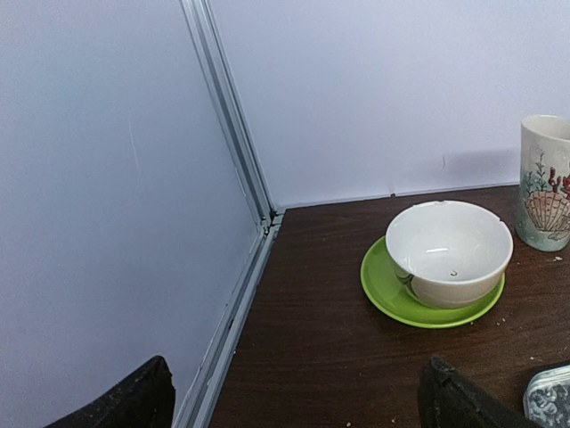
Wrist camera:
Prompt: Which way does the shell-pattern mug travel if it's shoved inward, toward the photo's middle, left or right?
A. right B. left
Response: B

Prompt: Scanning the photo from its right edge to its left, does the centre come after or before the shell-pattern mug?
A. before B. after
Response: B

